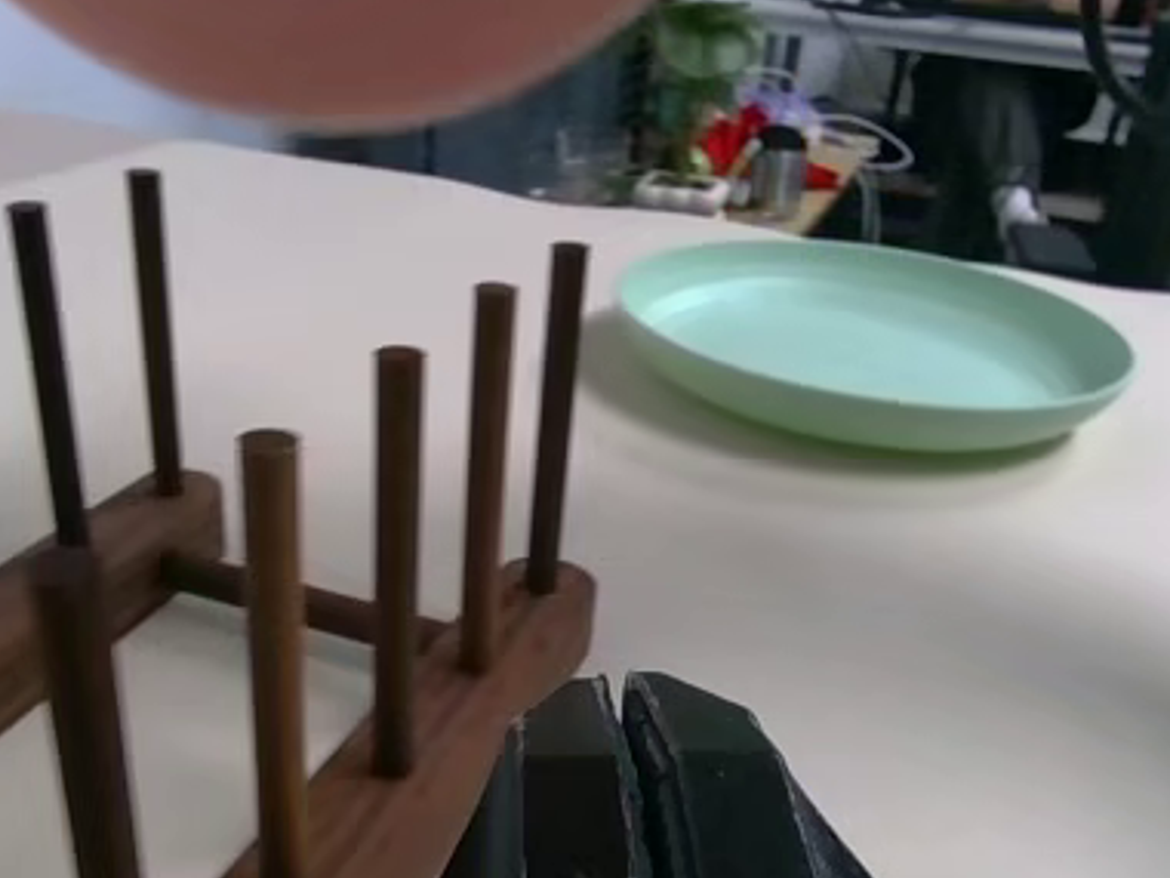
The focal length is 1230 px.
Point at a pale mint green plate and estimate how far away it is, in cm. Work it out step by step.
Position in the image: (845, 343)
Edges: (619, 307), (1124, 385)
Size in the image = √((1124 − 619)² + (385 − 307)²) = 511 px
True size ≈ 18.9 cm
Depth = focal length × true size / size in the image = 1230 × 18.9 / 511 = 45.5 cm
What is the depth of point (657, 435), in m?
0.401
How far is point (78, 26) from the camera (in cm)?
21.5
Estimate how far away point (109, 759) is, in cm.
12.9
